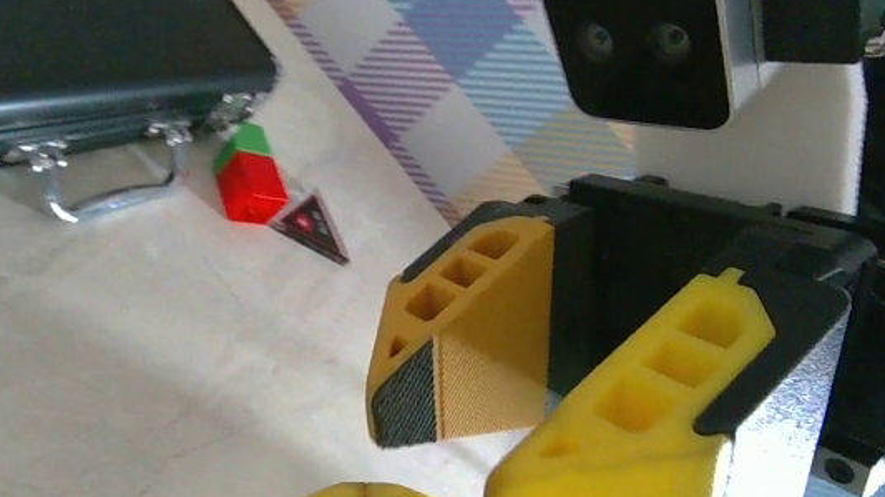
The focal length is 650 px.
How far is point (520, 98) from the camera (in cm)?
64.4
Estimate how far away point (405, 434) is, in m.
0.145
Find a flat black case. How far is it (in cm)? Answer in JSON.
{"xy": [5, 7], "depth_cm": 32.6}
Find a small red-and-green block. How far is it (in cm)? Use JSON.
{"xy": [249, 177], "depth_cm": 44.0}
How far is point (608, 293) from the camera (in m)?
0.174
